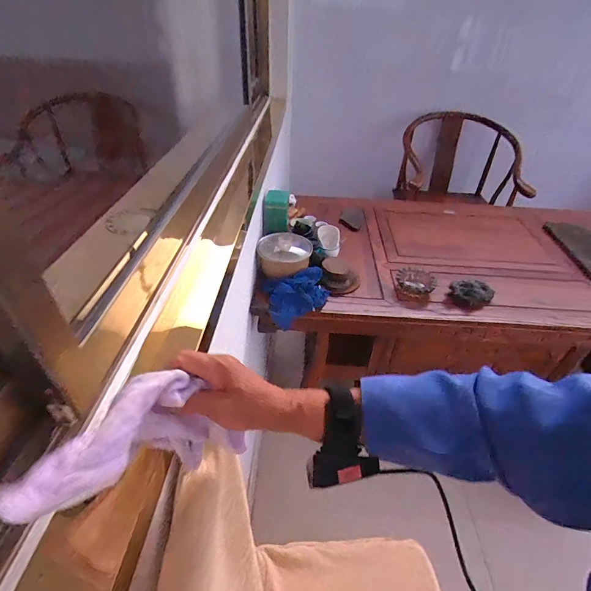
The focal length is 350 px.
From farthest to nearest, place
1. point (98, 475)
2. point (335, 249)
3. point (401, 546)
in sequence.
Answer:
point (335, 249), point (401, 546), point (98, 475)

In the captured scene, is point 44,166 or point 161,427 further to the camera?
point 44,166

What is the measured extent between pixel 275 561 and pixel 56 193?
6.771 feet

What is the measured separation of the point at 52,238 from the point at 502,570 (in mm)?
2568

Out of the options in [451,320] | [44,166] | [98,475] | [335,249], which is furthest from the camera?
[44,166]

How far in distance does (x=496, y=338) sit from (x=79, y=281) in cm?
106.7

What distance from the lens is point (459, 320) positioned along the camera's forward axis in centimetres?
96.7

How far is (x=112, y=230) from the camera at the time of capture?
28.04 inches

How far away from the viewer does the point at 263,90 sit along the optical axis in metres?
1.534

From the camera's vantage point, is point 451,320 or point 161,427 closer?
point 161,427

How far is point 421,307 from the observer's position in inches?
39.66

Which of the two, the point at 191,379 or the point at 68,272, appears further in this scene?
the point at 68,272

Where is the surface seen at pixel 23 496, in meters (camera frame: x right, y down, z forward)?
(-0.208, 0.153, 0.270)

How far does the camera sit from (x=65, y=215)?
2030 mm

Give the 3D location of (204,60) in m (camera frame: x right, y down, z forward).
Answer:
(-0.330, -0.848, 1.273)

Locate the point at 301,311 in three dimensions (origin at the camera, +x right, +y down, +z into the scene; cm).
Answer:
(1.8, 4.3, 97.0)

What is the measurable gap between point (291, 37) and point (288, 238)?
90.4 centimetres

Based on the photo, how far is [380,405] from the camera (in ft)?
1.157

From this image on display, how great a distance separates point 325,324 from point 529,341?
59.7cm

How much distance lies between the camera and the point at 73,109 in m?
1.700

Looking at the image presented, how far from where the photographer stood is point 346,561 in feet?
2.503

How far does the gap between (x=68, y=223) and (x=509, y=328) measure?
225.9 cm

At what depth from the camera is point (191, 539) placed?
370 millimetres
